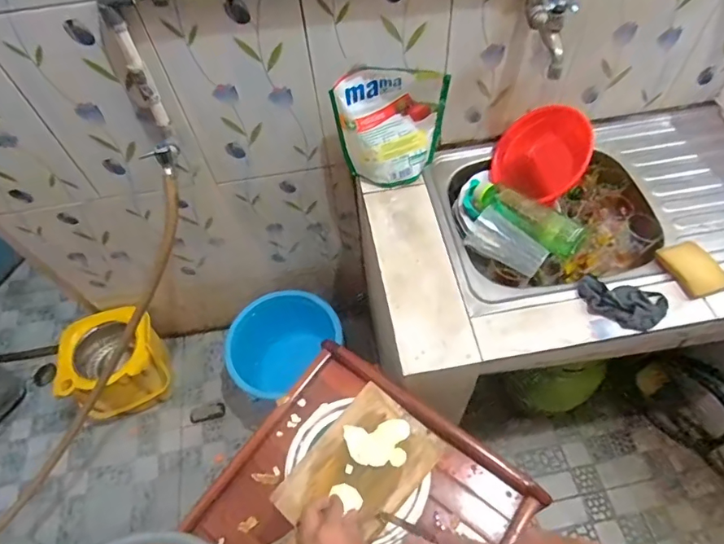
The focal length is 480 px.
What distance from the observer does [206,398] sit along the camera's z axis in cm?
150.2

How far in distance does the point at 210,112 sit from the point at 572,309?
739 millimetres

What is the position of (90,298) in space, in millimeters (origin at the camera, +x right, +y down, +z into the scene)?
(-777, 76, 1369)

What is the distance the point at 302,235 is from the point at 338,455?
28.66 inches

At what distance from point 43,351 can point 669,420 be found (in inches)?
78.62

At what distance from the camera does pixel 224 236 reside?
1.223m

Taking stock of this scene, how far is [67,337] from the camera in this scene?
133.3cm

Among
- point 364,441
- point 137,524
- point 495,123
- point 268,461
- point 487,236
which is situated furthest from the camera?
point 137,524

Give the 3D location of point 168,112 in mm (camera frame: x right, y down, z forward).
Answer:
(-351, -289, 867)

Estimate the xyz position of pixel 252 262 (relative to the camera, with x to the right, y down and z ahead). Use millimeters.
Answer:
(-302, -26, 1318)

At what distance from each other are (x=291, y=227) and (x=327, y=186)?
0.536ft

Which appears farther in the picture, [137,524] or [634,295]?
[137,524]

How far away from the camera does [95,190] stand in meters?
1.017

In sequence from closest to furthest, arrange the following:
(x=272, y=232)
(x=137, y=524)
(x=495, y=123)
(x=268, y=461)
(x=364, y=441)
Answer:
(x=364, y=441), (x=268, y=461), (x=495, y=123), (x=272, y=232), (x=137, y=524)

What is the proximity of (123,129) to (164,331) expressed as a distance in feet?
2.702

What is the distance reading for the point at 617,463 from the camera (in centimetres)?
133.5

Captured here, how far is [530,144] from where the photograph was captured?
1.022 metres

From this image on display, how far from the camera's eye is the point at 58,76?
2.626 feet

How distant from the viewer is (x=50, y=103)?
2.771 feet

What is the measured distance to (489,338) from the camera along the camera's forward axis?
80.9 centimetres

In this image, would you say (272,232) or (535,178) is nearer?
(535,178)

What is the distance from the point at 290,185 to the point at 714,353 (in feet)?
3.673

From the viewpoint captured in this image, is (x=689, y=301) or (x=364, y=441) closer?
(x=364, y=441)
